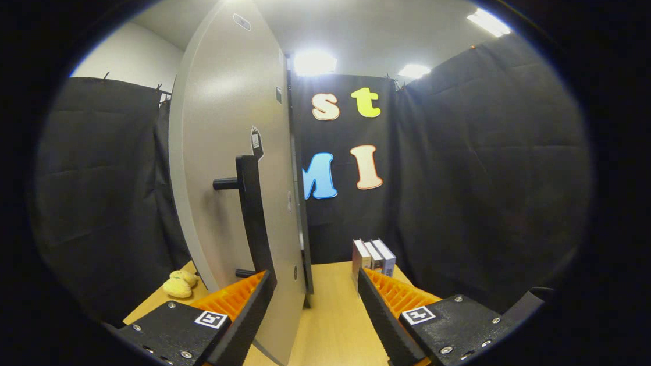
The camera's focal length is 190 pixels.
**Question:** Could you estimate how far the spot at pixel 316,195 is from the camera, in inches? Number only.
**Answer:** 43.7

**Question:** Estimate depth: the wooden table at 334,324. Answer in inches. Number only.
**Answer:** 17.8

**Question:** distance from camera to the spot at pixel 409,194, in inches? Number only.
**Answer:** 41.9

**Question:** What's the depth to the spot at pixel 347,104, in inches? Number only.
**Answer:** 43.5

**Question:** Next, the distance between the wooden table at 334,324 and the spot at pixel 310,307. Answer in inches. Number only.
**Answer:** 5.1

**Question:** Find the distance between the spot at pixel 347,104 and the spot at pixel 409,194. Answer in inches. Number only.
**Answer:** 28.9

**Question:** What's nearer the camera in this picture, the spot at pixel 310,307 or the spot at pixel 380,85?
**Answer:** spot at pixel 310,307

